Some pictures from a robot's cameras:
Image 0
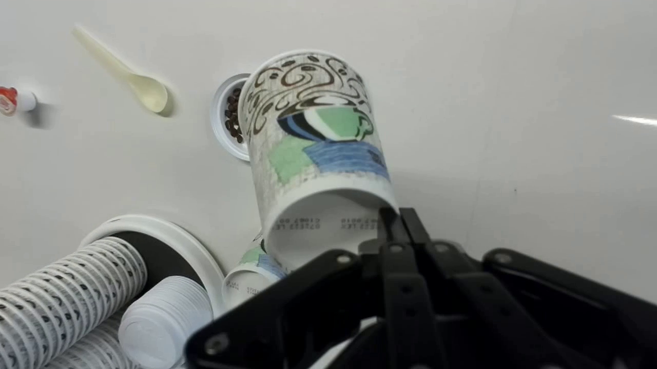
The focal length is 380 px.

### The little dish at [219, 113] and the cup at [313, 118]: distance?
about 27.0cm

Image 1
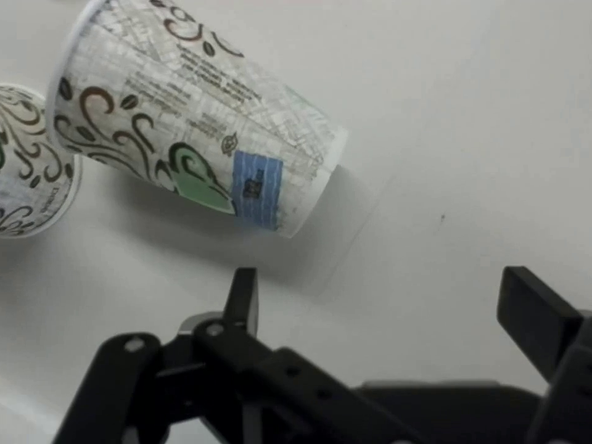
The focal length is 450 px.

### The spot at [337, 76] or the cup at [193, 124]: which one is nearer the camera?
the cup at [193, 124]

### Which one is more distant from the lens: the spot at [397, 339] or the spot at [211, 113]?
the spot at [397, 339]

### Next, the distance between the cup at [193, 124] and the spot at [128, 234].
about 11.6cm

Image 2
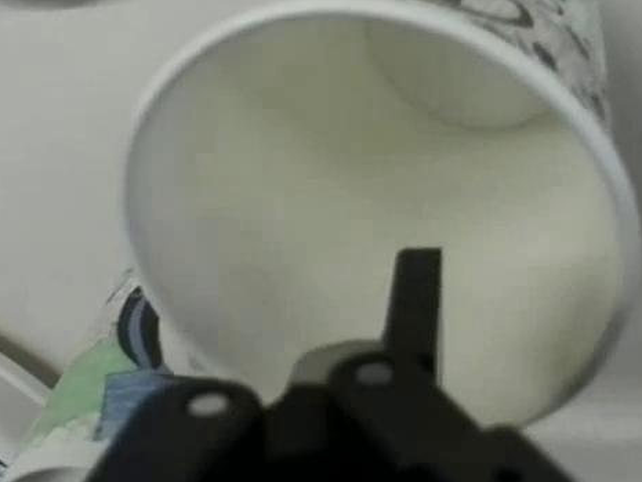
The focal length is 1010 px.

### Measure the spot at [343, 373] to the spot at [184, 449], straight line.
about 2.2cm

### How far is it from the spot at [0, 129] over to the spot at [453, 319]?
about 19.5cm

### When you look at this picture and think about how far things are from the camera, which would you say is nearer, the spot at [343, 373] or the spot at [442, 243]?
the spot at [343, 373]

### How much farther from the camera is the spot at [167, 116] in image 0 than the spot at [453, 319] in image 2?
26.0cm

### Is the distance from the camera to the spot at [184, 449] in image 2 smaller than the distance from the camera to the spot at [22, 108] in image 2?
yep

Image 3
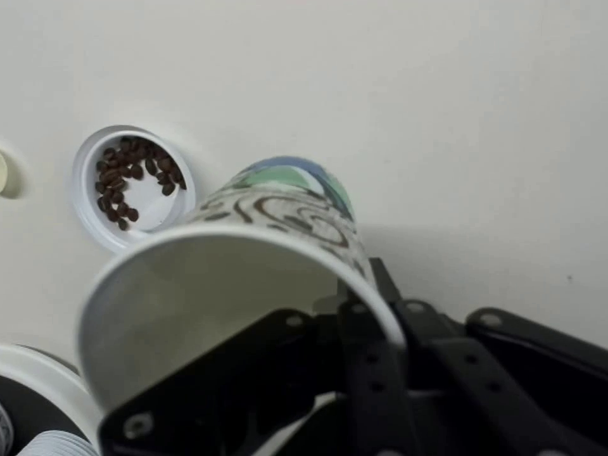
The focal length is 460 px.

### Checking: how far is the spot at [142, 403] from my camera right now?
about 9.0cm

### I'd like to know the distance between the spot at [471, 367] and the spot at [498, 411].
about 1.4cm

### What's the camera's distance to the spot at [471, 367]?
about 9.7cm

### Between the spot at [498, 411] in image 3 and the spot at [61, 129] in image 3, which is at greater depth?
the spot at [61, 129] in image 3

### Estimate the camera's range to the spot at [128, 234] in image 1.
about 26.6cm

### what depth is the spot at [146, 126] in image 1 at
about 17.6cm

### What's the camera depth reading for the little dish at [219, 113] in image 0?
about 41.7cm

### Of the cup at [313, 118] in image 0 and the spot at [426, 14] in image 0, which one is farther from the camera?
the spot at [426, 14] in image 0

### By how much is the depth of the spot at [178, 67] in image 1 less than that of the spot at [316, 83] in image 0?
2.6cm

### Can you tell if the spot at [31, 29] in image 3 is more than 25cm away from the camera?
yep

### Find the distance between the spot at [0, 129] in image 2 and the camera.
about 33.0cm

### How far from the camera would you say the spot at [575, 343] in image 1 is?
about 10.2cm

